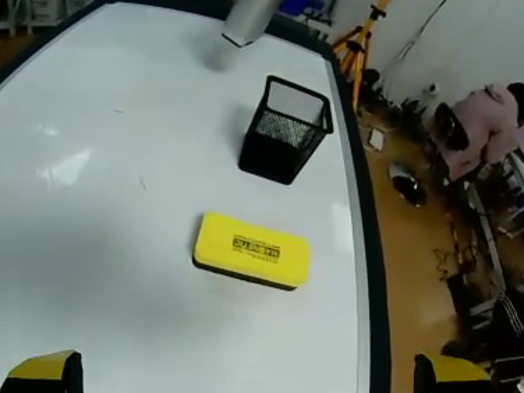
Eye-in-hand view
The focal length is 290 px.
- the yellow eraser located at column 236, row 248_width: 5.2 centimeters
- the yellow eraser located at column 236, row 248 len: 10.9 centimeters
- the yellow eraser located at column 236, row 248 camera distance: 26.7 centimeters
